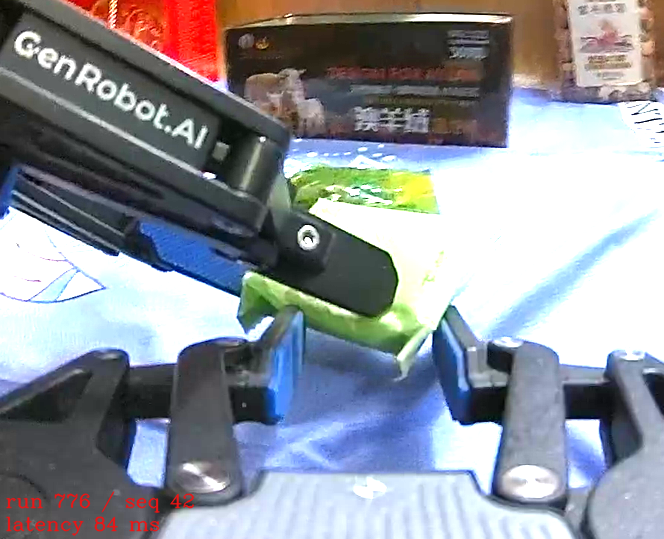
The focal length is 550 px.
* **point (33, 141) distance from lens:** 79 mm.
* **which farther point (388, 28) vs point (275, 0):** Point (275, 0).
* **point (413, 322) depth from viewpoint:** 137 mm.
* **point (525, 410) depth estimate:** 76 mm.
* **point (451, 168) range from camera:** 320 mm.
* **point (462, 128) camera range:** 343 mm.
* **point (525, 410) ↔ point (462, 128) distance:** 295 mm.
